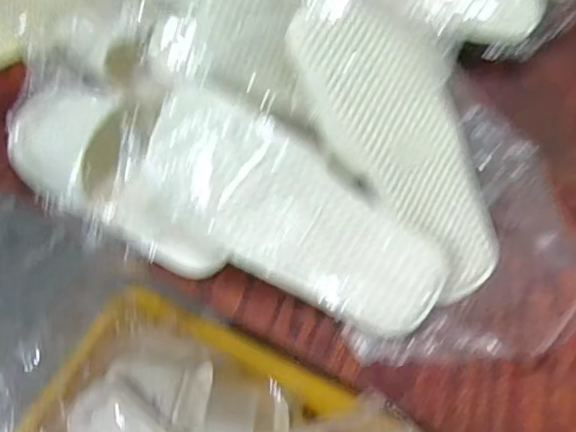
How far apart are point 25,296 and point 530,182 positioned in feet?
3.558

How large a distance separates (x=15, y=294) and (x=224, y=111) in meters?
0.955

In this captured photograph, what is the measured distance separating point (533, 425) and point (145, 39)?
1.545 ft

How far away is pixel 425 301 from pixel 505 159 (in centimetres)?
15.0

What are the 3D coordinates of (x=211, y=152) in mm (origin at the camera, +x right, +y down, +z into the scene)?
(-64, -53, 432)

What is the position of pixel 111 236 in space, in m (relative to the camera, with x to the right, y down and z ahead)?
(-0.163, 0.019, 0.483)

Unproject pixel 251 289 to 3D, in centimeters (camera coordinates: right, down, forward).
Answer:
(-3.2, 6.5, 46.1)

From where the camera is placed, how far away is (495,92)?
0.591 metres

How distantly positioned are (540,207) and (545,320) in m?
0.100

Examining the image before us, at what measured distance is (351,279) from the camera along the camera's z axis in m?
0.426

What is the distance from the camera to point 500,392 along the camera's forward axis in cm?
41.7

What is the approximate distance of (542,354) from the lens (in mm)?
426

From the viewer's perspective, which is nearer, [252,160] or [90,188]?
[252,160]

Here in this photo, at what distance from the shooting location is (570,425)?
401 millimetres

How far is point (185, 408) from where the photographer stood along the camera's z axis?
69.6cm

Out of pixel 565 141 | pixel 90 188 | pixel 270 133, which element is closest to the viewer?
pixel 270 133

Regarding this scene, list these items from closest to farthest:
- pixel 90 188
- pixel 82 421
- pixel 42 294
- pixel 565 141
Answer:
pixel 90 188 < pixel 565 141 < pixel 82 421 < pixel 42 294

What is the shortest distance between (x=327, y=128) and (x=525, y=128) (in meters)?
0.276

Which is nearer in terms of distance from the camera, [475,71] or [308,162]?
[308,162]

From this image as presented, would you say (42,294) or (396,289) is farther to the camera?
(42,294)

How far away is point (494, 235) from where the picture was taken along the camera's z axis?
466mm

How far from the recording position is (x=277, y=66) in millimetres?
452

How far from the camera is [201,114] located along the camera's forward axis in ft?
1.398
